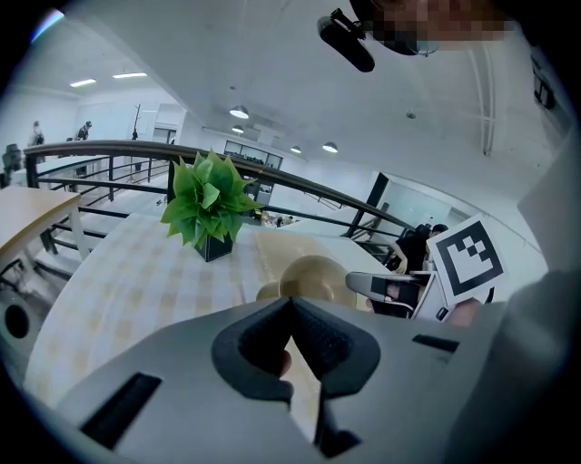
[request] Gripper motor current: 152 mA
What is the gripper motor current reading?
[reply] 152 mA
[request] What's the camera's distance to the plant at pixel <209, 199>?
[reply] 17.9 cm.
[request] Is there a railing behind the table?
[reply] Yes, a dark railing.
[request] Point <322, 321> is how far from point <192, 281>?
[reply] 31.1 cm.
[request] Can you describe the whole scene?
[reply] A gripper with dark jaws points at a table covered with a pale checkered cloth, where a green plant in a dark pot stands near a tan, rounded object. To the right is another device carrying a black-and-white square marker. Behind the table are a dark railing and a large white room with ceiling lights.
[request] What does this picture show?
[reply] A wide-angle view past a gripper's dark jaws shows a table with a checkered cloth, a leafy green plant and a tan, rounded object in a large indoor room.
